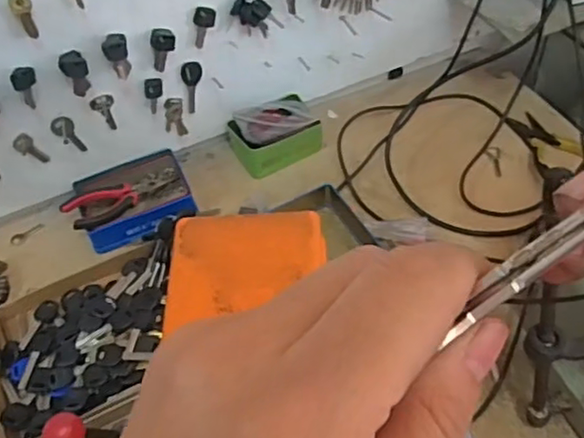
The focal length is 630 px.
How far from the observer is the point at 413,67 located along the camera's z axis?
984 millimetres

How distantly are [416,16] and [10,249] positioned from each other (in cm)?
64.5

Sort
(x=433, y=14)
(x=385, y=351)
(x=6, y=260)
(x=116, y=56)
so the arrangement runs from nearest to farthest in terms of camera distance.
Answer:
(x=385, y=351), (x=116, y=56), (x=6, y=260), (x=433, y=14)

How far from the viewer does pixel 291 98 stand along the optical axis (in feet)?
2.944

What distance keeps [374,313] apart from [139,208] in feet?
2.496

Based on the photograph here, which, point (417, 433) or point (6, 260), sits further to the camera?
point (6, 260)

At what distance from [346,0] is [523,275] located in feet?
2.454

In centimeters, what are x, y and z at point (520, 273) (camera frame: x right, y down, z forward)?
(4.6, 1.1, 12.5)

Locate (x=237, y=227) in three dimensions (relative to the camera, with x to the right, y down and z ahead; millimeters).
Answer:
(-41, 6, 473)

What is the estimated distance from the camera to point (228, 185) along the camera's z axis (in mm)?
873

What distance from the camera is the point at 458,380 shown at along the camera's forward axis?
13.0 cm

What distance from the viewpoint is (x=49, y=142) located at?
797 millimetres

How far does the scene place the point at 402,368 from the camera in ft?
0.368

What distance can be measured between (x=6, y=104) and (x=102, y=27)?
145mm

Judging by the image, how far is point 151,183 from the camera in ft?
2.794

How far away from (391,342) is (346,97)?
2.940 ft

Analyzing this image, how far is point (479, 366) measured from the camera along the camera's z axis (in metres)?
0.134

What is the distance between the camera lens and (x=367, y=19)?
84.7cm

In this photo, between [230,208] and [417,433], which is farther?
[230,208]

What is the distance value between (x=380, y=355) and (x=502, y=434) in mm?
585

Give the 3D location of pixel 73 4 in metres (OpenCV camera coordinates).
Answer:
(-0.234, -0.230, 0.669)

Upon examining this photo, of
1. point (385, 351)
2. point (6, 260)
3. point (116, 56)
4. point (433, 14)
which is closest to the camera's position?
point (385, 351)
